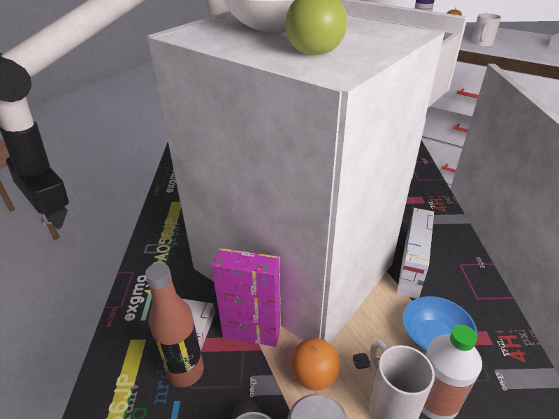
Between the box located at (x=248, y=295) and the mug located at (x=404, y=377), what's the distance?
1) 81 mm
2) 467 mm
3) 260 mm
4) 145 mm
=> 3) 260 mm
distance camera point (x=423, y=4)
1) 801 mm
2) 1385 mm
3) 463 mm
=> 2) 1385 mm
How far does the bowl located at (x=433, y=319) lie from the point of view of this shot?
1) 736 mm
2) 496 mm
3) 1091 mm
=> 1) 736 mm
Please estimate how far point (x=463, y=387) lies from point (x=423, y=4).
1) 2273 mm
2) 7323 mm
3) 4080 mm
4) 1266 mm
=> 4) 1266 mm
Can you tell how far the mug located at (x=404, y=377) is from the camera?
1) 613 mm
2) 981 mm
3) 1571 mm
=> 1) 613 mm
